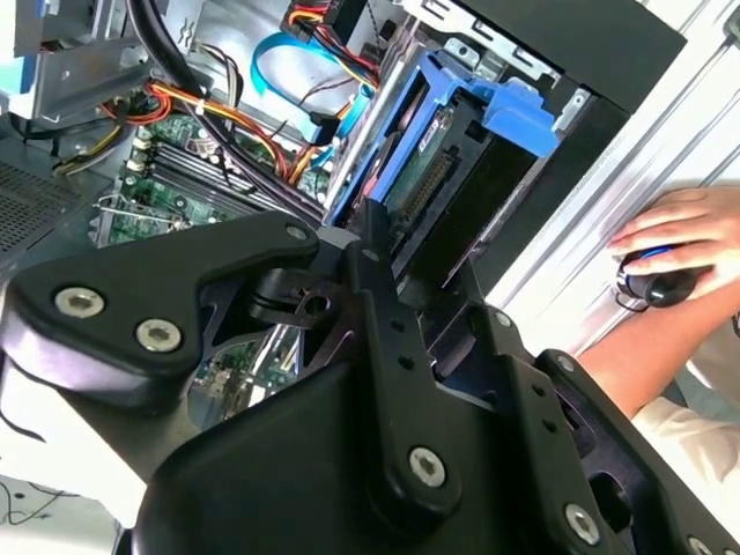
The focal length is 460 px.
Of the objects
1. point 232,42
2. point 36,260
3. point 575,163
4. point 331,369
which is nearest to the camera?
point 331,369

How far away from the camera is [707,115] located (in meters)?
0.381

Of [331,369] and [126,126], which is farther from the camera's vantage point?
[126,126]

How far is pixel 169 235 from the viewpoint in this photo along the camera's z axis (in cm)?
8.9

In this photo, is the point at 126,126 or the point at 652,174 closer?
the point at 126,126

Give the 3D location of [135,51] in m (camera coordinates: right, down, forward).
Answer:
(-0.161, -0.154, 0.313)

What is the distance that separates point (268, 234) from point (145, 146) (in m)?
0.307

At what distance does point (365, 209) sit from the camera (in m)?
0.145

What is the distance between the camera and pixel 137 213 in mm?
397

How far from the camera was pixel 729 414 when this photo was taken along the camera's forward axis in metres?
0.557

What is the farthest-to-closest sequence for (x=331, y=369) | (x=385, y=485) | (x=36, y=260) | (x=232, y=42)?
(x=232, y=42)
(x=36, y=260)
(x=331, y=369)
(x=385, y=485)

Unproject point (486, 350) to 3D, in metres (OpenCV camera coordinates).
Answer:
(0.029, 0.019, 0.111)

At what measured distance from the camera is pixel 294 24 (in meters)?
0.219

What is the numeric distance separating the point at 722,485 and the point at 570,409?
0.441 meters

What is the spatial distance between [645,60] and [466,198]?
0.140m

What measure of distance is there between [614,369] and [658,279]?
0.113 meters

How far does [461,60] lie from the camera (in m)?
0.211

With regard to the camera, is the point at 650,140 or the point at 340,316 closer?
the point at 340,316

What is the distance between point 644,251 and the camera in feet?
1.376

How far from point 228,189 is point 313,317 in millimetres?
304

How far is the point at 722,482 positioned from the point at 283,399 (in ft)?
1.670

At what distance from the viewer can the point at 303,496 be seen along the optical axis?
0.060m

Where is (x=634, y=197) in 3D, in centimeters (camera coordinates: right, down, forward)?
(24.5, -7.2, 42.0)
